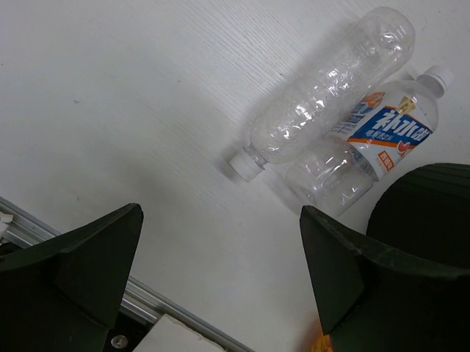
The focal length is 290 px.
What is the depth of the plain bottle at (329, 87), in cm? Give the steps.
Physical span ≈ 22.2 cm
Edge pixels: (235, 170), (407, 20)
Span in pixels = sqrt((407 - 235)^2 + (170 - 20)^2) = 228 px
Distance = focal length * physical span / span in pixels = 290 * 22.2 / 228 = 28.2 cm
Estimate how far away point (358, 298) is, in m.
0.083
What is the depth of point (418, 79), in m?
0.302
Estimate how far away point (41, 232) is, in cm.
32.2
